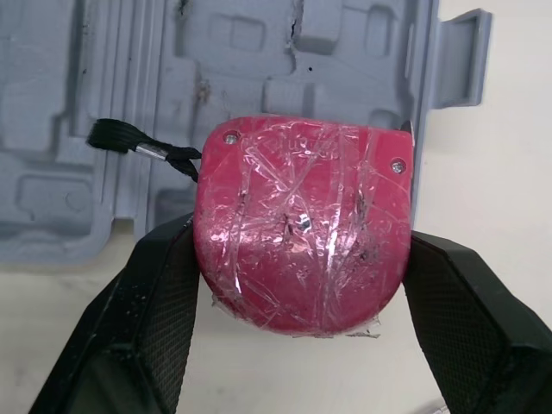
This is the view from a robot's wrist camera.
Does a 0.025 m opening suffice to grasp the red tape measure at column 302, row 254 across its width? no
